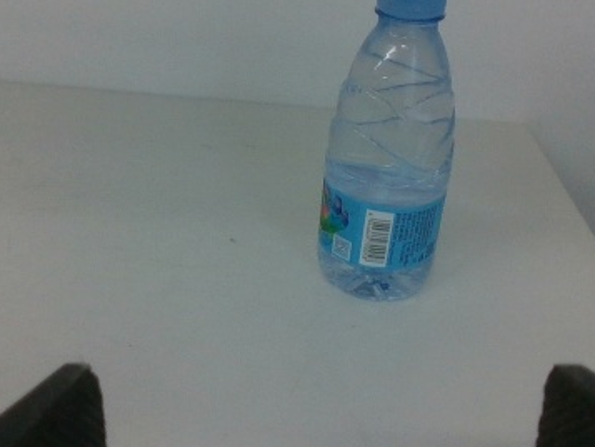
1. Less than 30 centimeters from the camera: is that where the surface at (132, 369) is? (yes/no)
No
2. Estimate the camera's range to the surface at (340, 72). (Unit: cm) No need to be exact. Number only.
63
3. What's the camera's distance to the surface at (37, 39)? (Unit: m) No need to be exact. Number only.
0.62
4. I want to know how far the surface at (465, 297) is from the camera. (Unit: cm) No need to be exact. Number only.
43
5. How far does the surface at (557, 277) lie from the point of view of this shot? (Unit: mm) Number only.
454
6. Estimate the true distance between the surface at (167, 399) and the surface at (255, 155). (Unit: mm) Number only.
250
